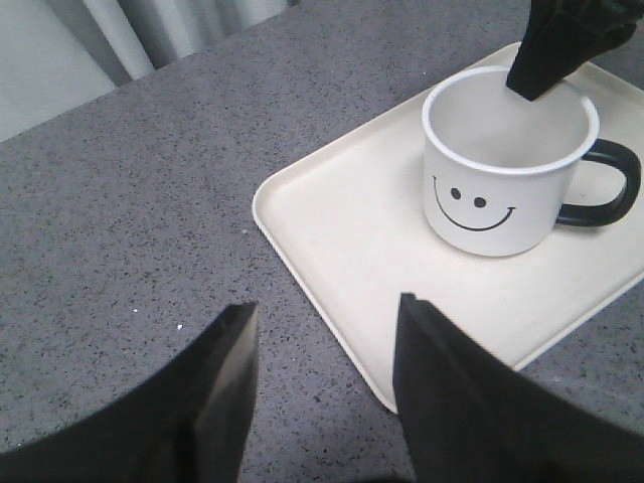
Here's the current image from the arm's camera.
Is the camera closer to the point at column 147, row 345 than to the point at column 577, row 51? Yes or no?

no

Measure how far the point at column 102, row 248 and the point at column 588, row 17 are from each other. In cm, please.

approx. 35.6 cm

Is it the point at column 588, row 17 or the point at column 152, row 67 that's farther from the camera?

the point at column 152, row 67

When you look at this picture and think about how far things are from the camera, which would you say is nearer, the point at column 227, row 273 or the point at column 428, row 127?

the point at column 428, row 127

